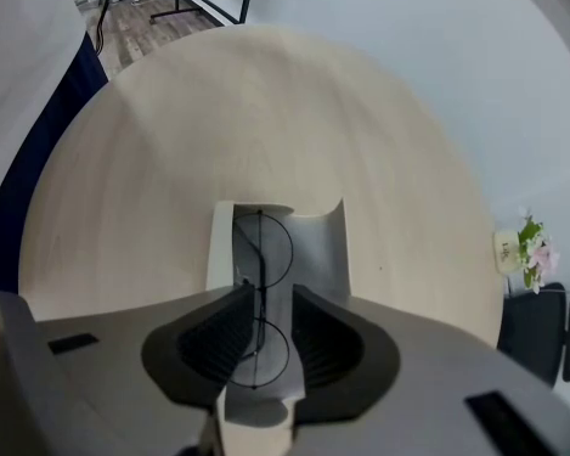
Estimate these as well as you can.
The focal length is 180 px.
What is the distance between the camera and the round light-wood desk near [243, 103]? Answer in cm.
16.6 centimetres

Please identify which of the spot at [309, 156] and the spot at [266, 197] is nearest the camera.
the spot at [266, 197]

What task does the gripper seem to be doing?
Handling a pale holder or the thin-framed item in it

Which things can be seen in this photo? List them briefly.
Gripper jaws, round wooden table, open-topped holder with dark wire loops, flowers, dark chair

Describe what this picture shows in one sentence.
A gripper with black fingertips is over a round light-wood table, with a pale open-topped holder containing dark, thin-framed loops between its fingers and flowers off to the right.

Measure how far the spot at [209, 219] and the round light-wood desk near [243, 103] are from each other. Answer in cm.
13.2 centimetres

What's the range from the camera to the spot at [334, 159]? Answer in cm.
19.3 centimetres

